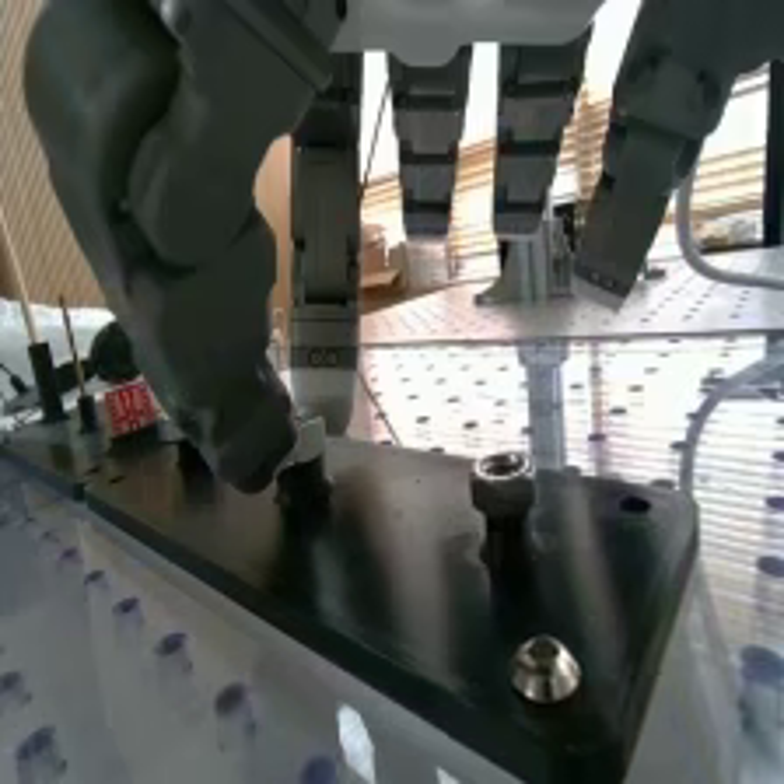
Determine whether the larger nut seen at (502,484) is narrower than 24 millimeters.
Yes.
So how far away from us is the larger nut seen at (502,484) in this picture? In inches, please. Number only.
3.6
